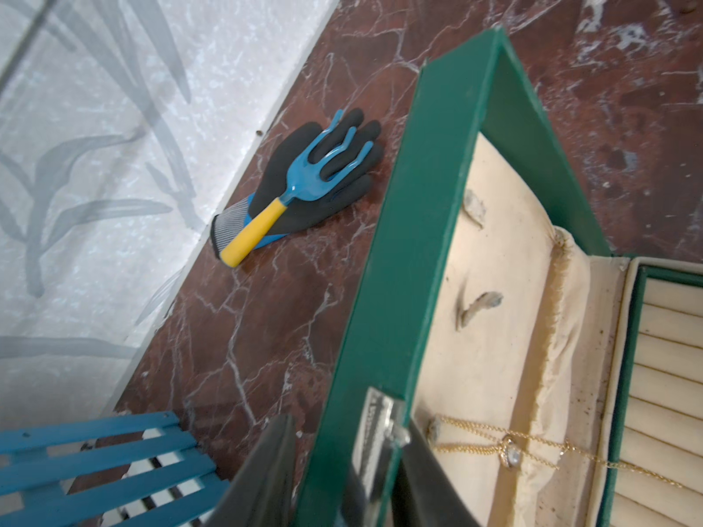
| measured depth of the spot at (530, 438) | 14.7 centimetres |
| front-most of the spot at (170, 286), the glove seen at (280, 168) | The glove seen at (280, 168) |
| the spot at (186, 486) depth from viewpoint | 29.8 centimetres |
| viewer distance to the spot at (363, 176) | 32.4 centimetres |
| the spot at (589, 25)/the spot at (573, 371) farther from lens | The spot at (589, 25) |
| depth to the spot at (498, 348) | 13.6 centimetres |
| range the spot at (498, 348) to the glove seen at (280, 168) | 30.9 centimetres |
